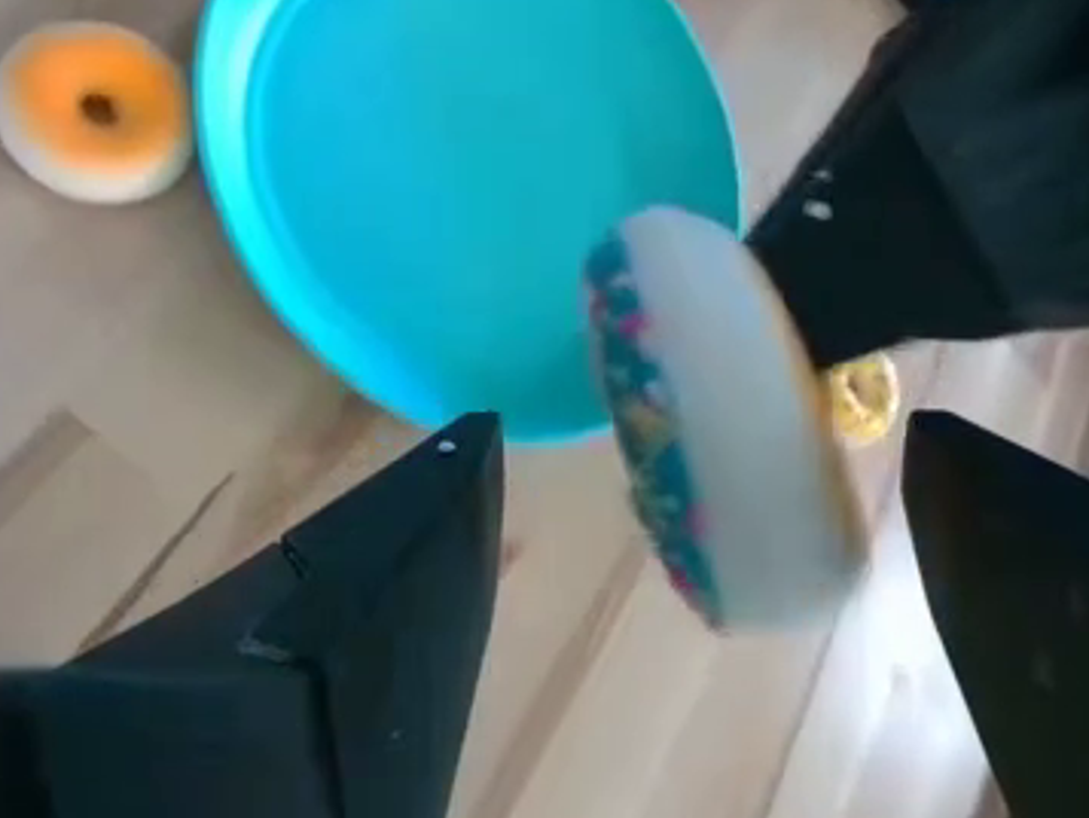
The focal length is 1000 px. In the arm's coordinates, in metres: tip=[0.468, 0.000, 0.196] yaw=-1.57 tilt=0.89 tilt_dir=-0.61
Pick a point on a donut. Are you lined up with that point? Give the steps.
Donut: at (712, 456)
Where the gripper would land if lowered vertically: (728, 473)
Offset right in the picture ≈ -0.012 m
Offset up in the picture ≈ -0.001 m
Picture right, in the arm's axes = (cos(yaw), sin(yaw)) = (cos(-1.57), sin(-1.57)) = (0.001, -1.000)
Picture up, in the arm's axes = (-sin(yaw), cos(yaw)) = (1.000, 0.001)
Move = offset right * picture right + offset up * picture up = -0.012 * (0.001, -1.000) + (-0.001) * (1.000, 0.001) = (-0.001, 0.012) m
Target = tip + move = (0.468, 0.000) + (-0.001, 0.012) = (0.467, 0.012) m
Length of the move = sqrt((-0.001)^2 + 0.012^2) = 0.012 m
Lined up (within 0.02 m)? 0.012 < 0.02, so yes
